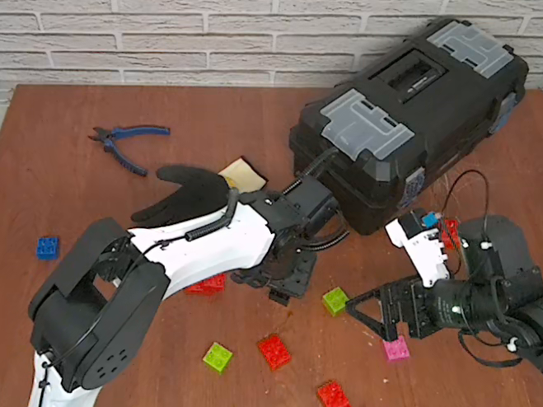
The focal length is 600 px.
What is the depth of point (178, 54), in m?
1.21
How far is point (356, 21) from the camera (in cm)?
115.0
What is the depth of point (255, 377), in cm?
86.8
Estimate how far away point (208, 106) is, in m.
1.20
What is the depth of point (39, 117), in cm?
118.1
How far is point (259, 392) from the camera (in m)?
0.85
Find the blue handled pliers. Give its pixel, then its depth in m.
(109, 138), 1.125 m
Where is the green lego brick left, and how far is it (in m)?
(217, 357), 0.868 m
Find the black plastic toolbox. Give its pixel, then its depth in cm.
(439, 87), 99.8 cm
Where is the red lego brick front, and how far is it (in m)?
(335, 401), 0.832 m
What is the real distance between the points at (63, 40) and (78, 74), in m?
0.09
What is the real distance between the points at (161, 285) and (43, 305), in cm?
11.6
